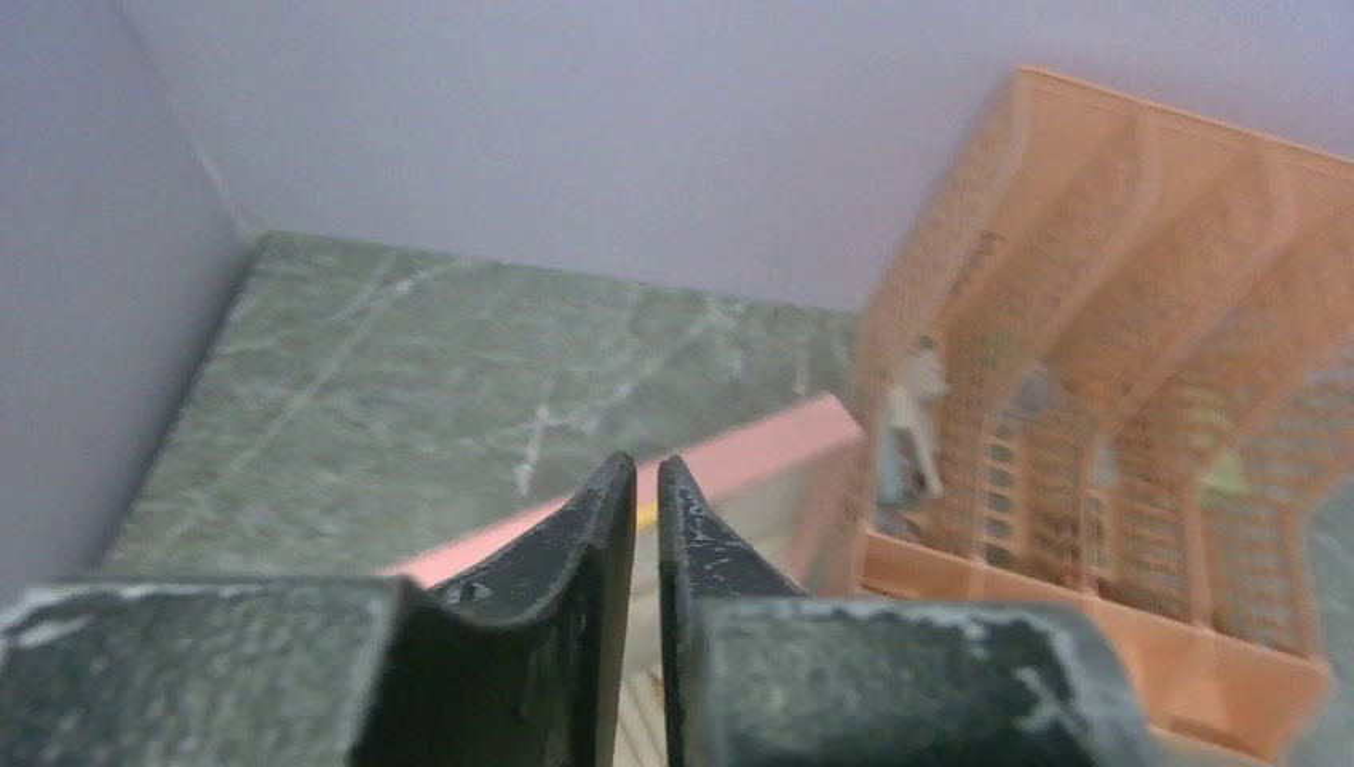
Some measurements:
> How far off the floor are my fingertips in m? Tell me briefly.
The tips are 0.386 m up.
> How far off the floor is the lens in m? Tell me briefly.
The camera is at 0.525 m.
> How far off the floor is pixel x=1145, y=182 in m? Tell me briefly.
Its height is 0.248 m.
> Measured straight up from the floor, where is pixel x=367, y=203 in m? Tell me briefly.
Its height is 0.049 m.
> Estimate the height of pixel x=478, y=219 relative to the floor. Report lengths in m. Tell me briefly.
Its height is 0.049 m.
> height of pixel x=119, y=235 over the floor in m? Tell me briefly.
It's 0.107 m up.
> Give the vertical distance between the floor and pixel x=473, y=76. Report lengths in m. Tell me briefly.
Its height is 0.196 m.
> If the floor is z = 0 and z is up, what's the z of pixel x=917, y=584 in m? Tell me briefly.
It's 0.049 m up.
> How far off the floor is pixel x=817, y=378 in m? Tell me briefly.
It's 0.000 m up.
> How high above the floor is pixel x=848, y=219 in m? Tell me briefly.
Its height is 0.114 m.
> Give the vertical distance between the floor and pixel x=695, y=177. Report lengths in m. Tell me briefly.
Its height is 0.134 m.
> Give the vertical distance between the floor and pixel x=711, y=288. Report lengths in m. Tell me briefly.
It's 0.000 m up.
